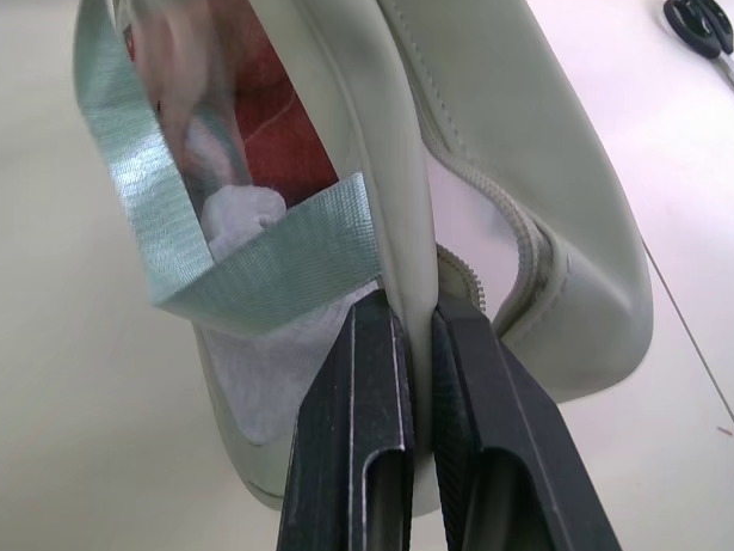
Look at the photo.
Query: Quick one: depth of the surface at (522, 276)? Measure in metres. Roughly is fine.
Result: 0.09
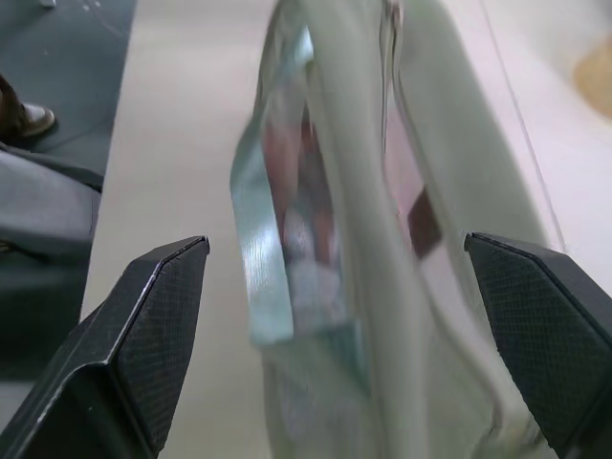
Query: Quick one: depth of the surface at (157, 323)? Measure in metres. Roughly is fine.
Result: 0.07
